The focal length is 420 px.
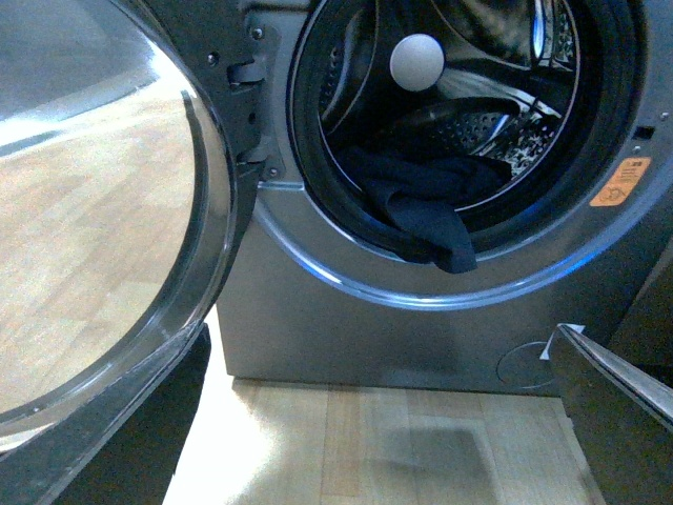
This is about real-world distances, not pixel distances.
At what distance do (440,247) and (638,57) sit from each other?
0.936ft

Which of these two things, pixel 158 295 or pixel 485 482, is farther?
pixel 485 482

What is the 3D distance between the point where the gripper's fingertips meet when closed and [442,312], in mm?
509

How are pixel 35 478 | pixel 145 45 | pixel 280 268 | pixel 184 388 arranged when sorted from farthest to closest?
pixel 280 268 → pixel 145 45 → pixel 184 388 → pixel 35 478

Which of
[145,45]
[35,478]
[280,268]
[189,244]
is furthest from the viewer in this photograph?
[280,268]

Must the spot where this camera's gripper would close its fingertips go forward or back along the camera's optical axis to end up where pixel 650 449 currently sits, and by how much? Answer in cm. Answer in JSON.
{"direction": "back", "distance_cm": 3.0}

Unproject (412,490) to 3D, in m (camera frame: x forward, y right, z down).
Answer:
(0.605, 0.111, 0.337)

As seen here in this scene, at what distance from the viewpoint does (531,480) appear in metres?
0.62

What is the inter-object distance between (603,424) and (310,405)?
643mm

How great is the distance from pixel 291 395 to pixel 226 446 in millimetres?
125

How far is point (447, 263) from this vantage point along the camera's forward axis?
54.7cm

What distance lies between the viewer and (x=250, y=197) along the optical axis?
464mm

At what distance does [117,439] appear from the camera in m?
0.07

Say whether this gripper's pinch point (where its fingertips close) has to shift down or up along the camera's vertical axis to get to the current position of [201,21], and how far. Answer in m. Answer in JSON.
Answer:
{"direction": "up", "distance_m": 0.195}

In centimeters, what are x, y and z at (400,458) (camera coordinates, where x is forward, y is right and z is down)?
(63.4, 9.7, 30.3)

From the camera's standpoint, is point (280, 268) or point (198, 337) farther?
point (280, 268)

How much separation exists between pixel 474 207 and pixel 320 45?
0.31 m

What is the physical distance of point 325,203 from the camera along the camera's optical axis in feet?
1.74

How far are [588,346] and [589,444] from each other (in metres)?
0.02

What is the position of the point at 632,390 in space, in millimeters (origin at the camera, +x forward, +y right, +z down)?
(75, 54, 24)

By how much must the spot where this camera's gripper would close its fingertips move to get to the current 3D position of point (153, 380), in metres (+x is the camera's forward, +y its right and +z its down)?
(-0.026, -0.044, 0.004)

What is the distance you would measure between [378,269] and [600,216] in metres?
0.28

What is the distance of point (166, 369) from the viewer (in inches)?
3.12

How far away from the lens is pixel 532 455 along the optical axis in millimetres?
647

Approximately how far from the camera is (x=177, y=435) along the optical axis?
0.280 ft

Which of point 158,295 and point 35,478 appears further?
point 158,295

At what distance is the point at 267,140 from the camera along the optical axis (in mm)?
459
